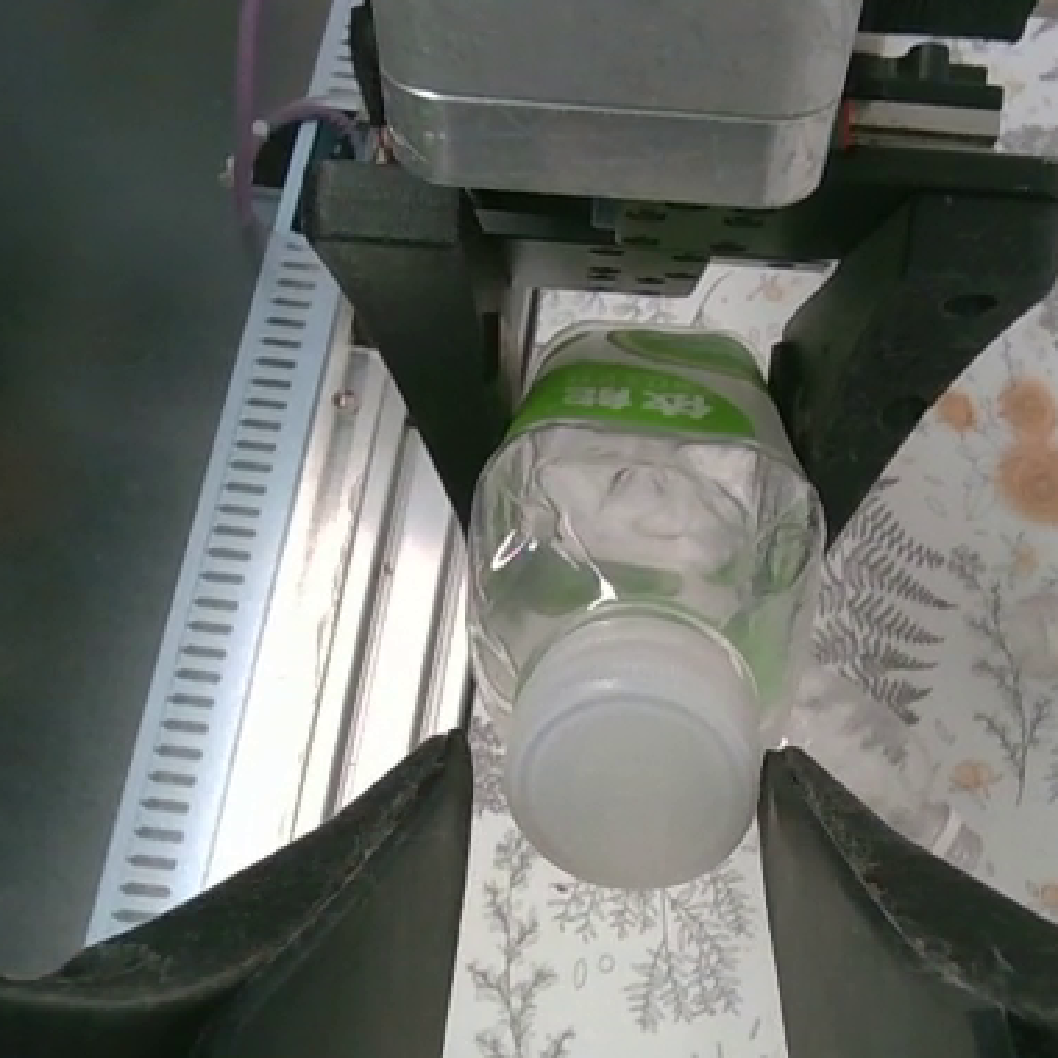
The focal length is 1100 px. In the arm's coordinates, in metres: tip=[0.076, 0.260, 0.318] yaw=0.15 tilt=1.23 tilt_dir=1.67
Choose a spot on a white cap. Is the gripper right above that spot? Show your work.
White cap: at (636, 744)
Spot straight below the gripper: (613, 768)
Error right in the image ≈ 0.001 m
Error up in the image ≈ -0.002 m
Image right, in the arm's axes = (cos(yaw), sin(yaw)) = (cos(0.15), sin(0.15)) = (0.989, 0.149)
Image up, in the arm's axes = (-sin(yaw), cos(yaw)) = (-0.149, 0.989)
Move = error right * image right + error up * image up = 0.001 * (0.989, 0.149) + (-0.002) * (-0.149, 0.989) = (0.001, -0.002) m
Goal = tip + move = (0.076, 0.260) + (0.001, -0.002) = (0.077, 0.258) m
Length of the move = sqrt(0.001^2 + (-0.002)^2) = 0.002 m
Lined up (within 0.02 m)? 0.002 < 0.02, so yes
